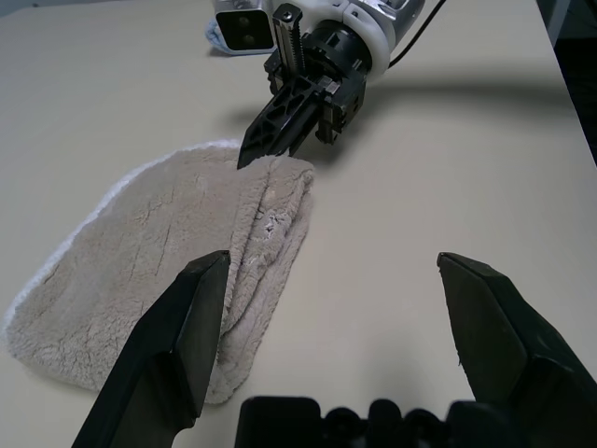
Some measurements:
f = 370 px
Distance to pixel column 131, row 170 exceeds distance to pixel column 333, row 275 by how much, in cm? About 10.7 centimeters
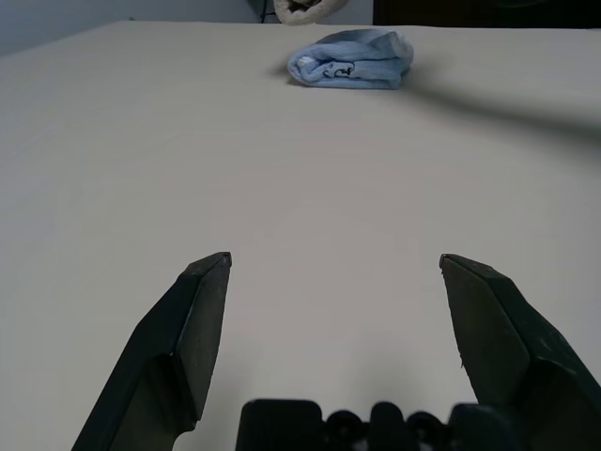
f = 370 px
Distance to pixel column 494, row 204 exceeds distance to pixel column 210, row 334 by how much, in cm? About 18.4 centimeters
